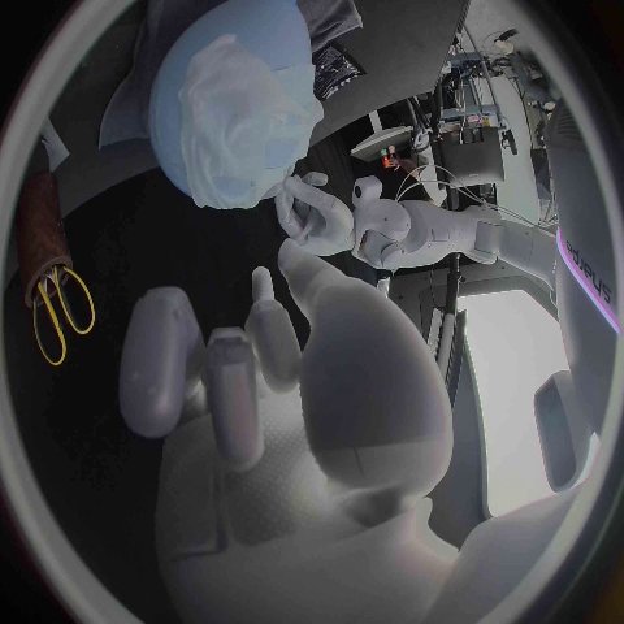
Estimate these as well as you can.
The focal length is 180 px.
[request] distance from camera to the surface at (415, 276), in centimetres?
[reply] approximately 261.9 cm
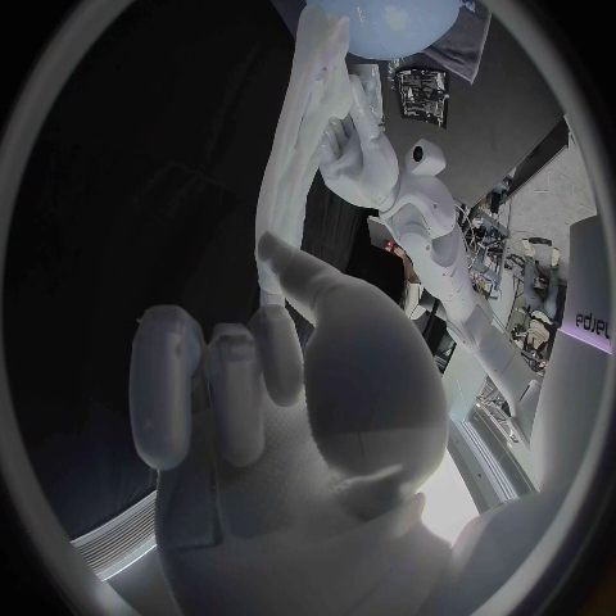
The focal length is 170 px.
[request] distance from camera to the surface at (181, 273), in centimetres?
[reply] approximately 49.0 cm
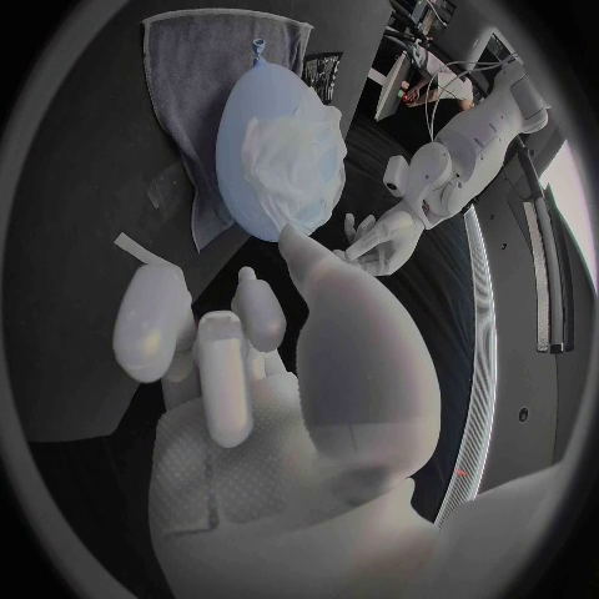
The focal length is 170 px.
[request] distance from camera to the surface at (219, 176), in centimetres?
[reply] approximately 17.1 cm
